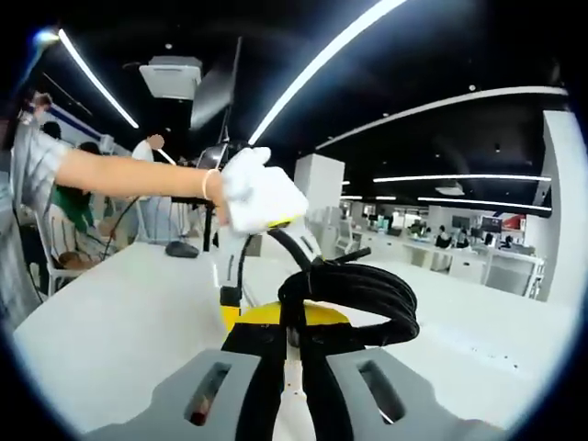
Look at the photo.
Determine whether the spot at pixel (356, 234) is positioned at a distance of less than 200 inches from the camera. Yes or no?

yes

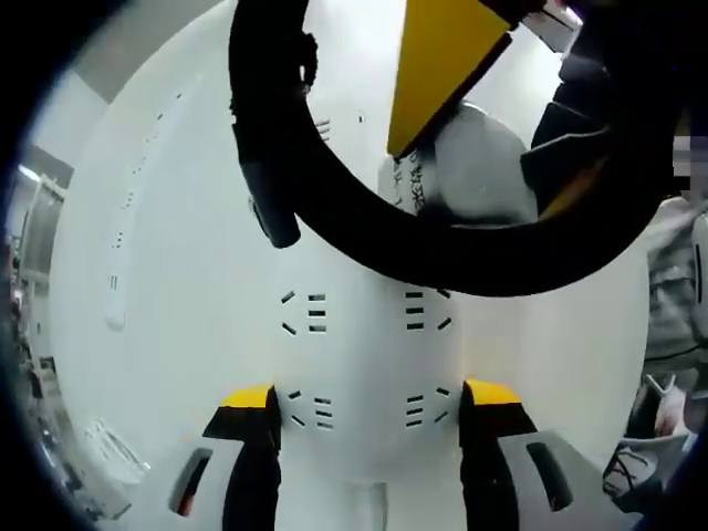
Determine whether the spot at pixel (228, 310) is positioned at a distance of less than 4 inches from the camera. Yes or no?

no

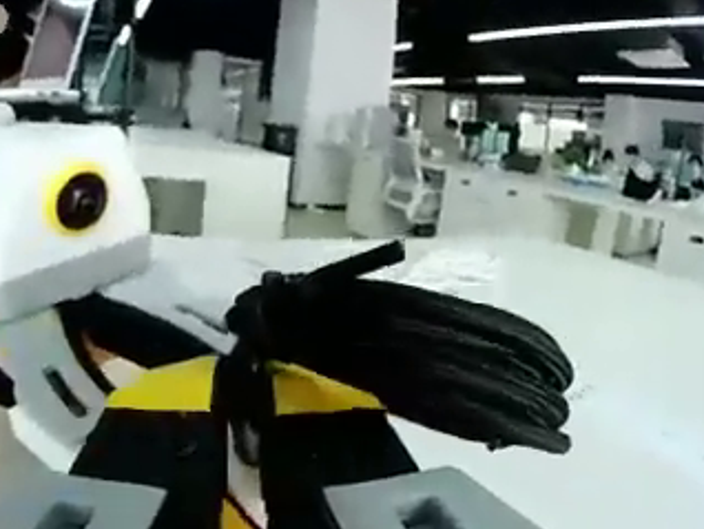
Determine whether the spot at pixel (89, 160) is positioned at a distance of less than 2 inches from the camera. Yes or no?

no

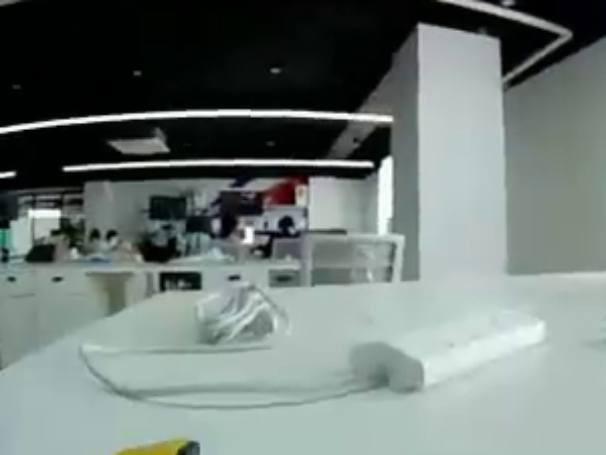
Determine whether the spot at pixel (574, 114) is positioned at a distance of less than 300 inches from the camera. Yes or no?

yes

